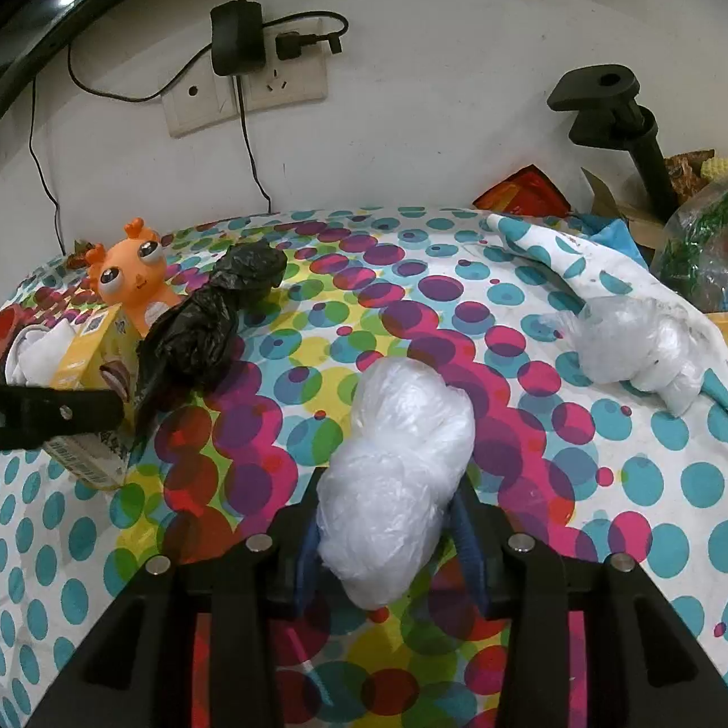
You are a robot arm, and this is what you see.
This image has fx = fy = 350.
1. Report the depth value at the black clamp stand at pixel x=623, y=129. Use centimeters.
Its depth is about 16.3 centimeters.
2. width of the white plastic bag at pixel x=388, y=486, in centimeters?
I'd put it at 3.6 centimeters.
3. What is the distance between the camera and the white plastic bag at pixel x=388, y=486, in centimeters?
8.7 centimeters from the camera.
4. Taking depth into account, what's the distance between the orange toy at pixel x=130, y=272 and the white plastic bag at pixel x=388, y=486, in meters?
Close to 0.195 meters.
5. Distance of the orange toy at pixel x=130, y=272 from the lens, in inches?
Roughly 6.3 inches from the viewpoint.
